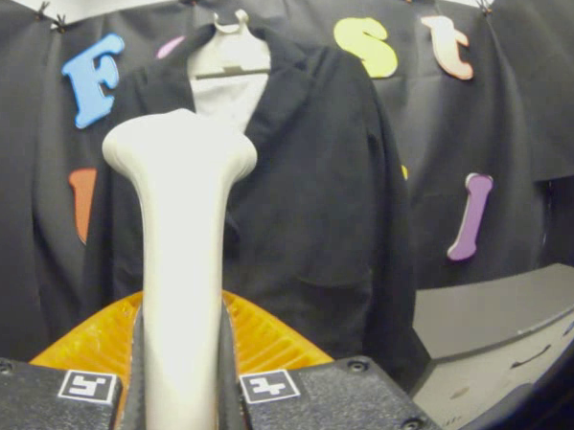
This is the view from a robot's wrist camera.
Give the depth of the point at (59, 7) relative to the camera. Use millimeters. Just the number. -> 819
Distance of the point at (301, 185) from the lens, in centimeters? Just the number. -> 38.0
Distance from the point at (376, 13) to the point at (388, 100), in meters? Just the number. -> 0.363
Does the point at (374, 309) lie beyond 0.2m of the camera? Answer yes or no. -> yes
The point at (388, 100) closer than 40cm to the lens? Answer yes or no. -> no
